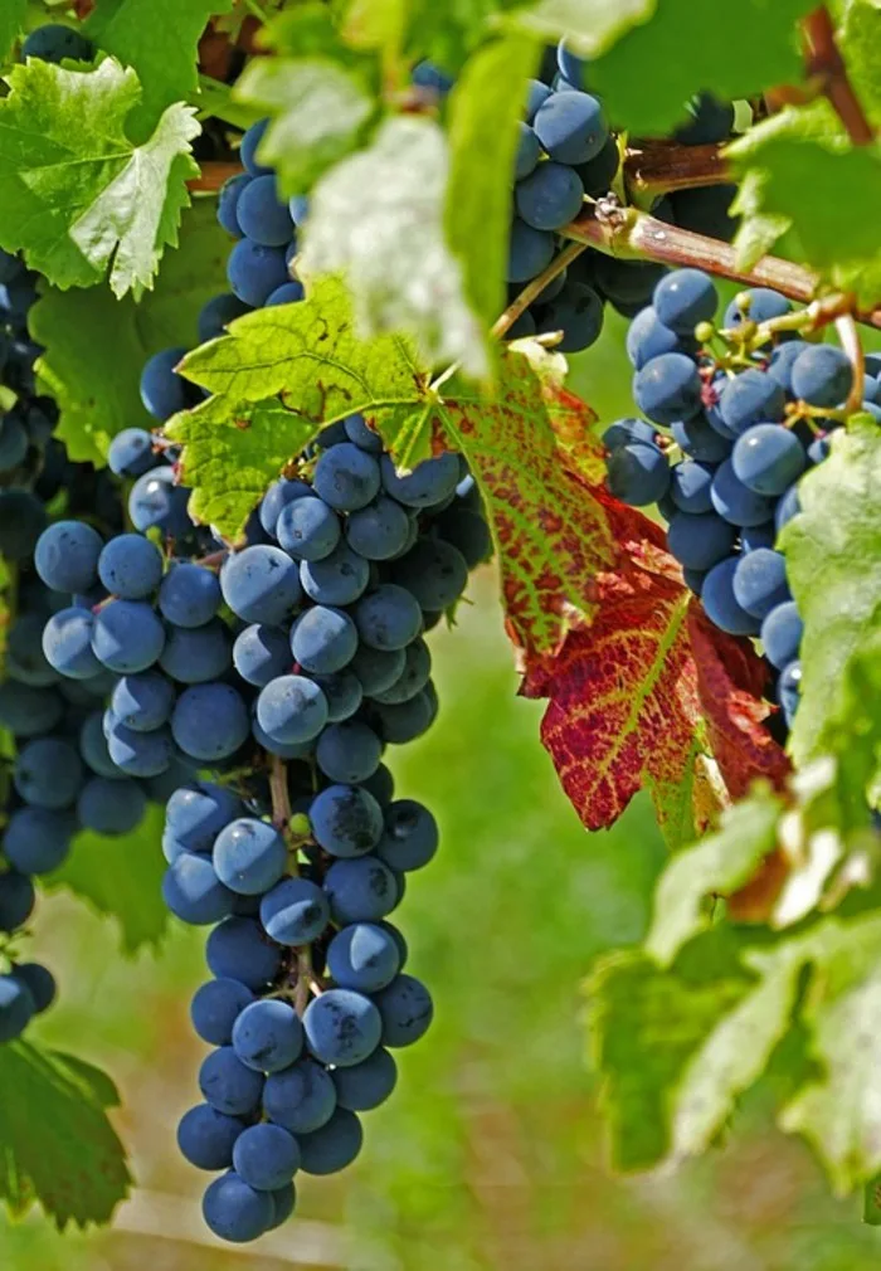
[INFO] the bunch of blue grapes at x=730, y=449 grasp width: 0.057 m
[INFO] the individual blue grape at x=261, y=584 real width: 0.018 m
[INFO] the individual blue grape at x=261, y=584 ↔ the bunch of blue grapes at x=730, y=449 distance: 0.105 m
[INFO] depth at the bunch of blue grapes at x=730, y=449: 0.540 m
